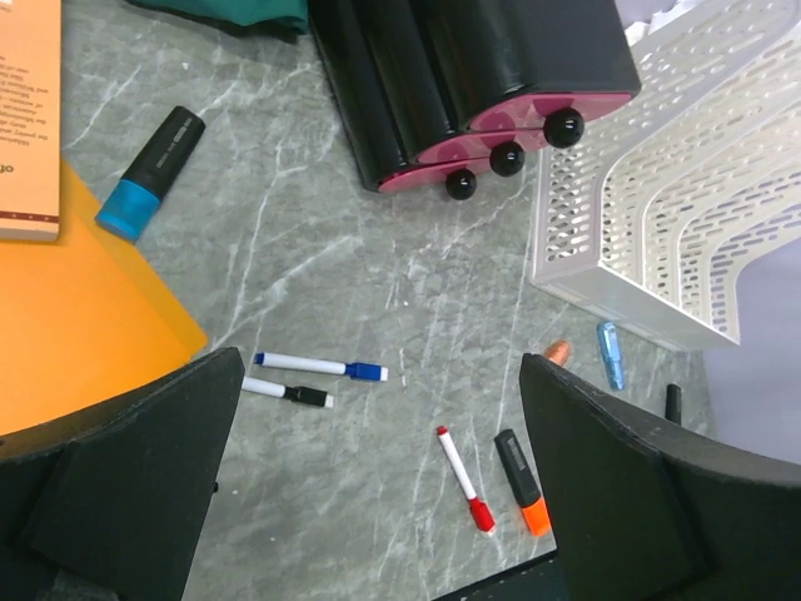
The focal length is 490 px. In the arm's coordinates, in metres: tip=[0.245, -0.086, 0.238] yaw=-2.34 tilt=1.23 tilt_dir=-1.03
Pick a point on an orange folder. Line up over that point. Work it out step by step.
Orange folder: pixel (93, 326)
Going straight down, the gripper lands at: (193, 399)
Offset right in the picture ≈ -0.066 m
Offset up in the picture ≈ 0.041 m
Picture right, in the arm's axes = (cos(yaw), sin(yaw)) = (cos(-2.34), sin(-2.34)) = (-0.696, -0.718)
Picture up, in the arm's axes = (-sin(yaw), cos(yaw)) = (0.718, -0.696)
Move = offset right × picture right + offset up × picture up = -0.066 × (-0.696, -0.718) + 0.041 × (0.718, -0.696) = (0.075, 0.019) m
Goal = tip + move = (0.245, -0.086) + (0.075, 0.019) = (0.320, -0.067) m
Length of the move = √(0.075² + 0.019²) = 0.077 m
Lined up already (within 0.02 m)? 0.077 ≥ 0.02, so no
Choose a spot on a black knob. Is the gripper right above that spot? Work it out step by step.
Black knob: pixel (563, 128)
Going straight down, the gripper lands at: (193, 399)
Offset right in the picture ≈ 0.201 m
Offset up in the picture ≈ 0.198 m
Picture right, in the arm's axes = (cos(yaw), sin(yaw)) = (cos(-2.34), sin(-2.34)) = (-0.696, -0.718)
Picture up, in the arm's axes = (-sin(yaw), cos(yaw)) = (0.718, -0.696)
Move = offset right × picture right + offset up × picture up = 0.201 × (-0.696, -0.718) + 0.198 × (0.718, -0.696) = (0.002, -0.282) m
Goal = tip + move = (0.245, -0.086) + (0.002, -0.282) = (0.247, -0.368) m
Length of the move = √(0.002² + (-0.282)²) = 0.282 m
Lined up (within 0.02 m)? 0.282 ≥ 0.02, so no
